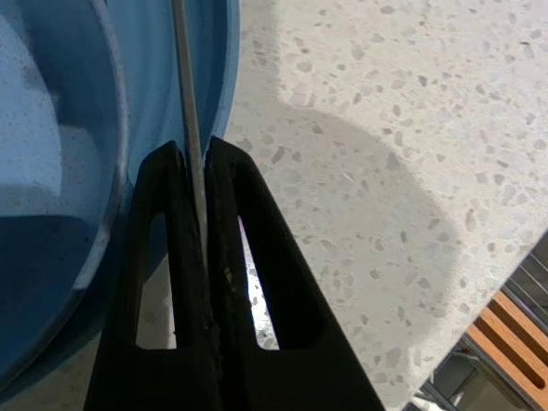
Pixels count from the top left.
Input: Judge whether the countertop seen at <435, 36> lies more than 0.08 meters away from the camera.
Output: yes
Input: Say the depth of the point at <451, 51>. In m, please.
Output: Roughly 0.191 meters from the viewpoint.
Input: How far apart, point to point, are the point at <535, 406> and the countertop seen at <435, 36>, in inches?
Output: Roughly 16.9 inches in a straight line.
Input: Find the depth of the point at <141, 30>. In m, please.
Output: Approximately 0.158 meters.
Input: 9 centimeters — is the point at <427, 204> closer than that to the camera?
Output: no
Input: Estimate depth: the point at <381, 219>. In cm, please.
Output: Looks like 17.8 centimeters.
